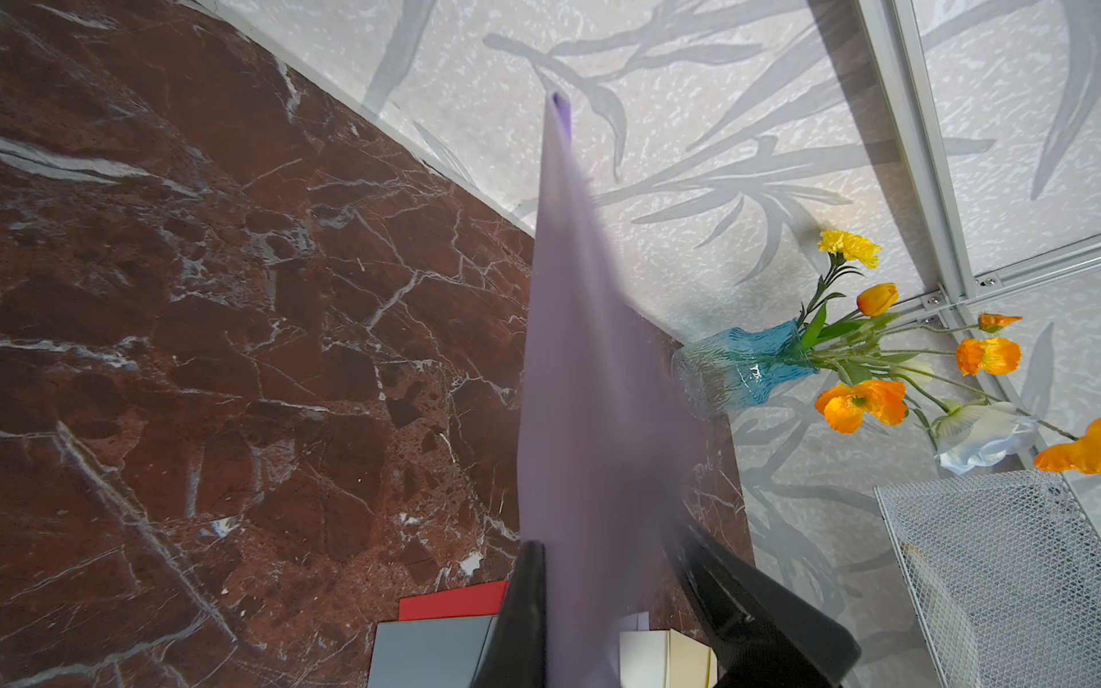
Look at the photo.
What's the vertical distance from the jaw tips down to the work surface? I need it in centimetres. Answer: 23.4
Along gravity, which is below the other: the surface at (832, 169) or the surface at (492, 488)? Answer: surface at (492, 488)
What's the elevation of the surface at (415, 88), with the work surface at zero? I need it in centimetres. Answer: 3.6
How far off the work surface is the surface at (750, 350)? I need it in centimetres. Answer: 12.4
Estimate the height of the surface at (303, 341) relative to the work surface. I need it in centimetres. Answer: 0.0
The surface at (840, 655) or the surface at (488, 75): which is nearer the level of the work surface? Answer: surface at (488, 75)
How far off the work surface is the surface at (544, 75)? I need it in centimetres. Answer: 13.8
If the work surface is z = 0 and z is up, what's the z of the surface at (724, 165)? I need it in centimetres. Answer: 21.7
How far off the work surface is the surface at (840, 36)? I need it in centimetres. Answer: 35.6
